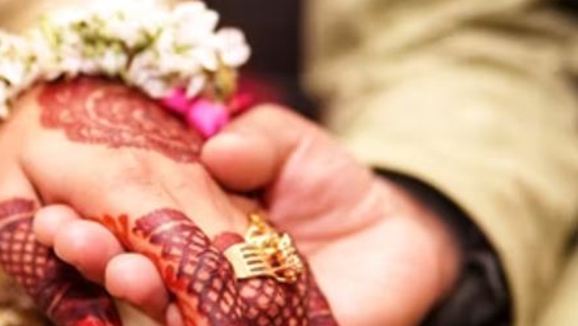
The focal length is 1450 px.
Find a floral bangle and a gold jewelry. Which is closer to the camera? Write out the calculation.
Floral bangle: at (117, 54), depth ≈ 54.2 cm
Gold jewelry: at (264, 253), depth ≈ 48.6 cm
Compare the depths: 48.6 < 54.2
Answer: gold jewelry
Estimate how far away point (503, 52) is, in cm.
72.2
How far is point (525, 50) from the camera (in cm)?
73.2
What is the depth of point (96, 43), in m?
0.54
